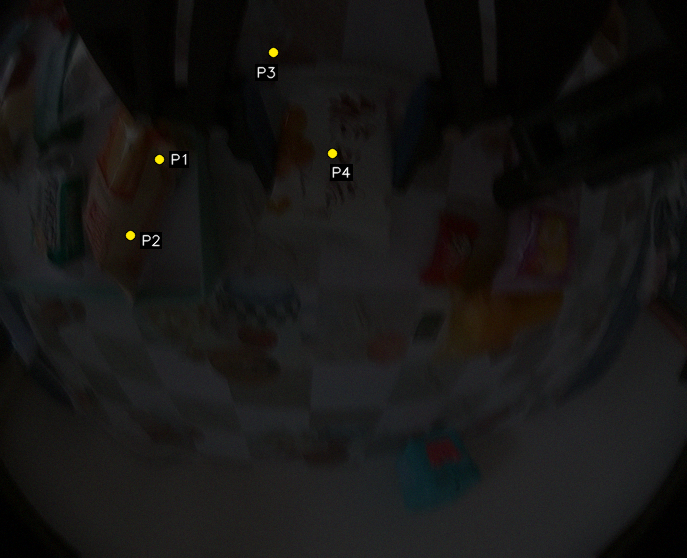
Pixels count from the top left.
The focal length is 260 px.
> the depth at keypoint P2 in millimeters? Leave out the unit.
93
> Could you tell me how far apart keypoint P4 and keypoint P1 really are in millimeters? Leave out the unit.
70
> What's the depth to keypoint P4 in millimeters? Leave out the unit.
100
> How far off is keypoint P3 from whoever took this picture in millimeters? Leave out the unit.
97
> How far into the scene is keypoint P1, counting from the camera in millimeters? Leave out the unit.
81
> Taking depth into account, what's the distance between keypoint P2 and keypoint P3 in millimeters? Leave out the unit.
110
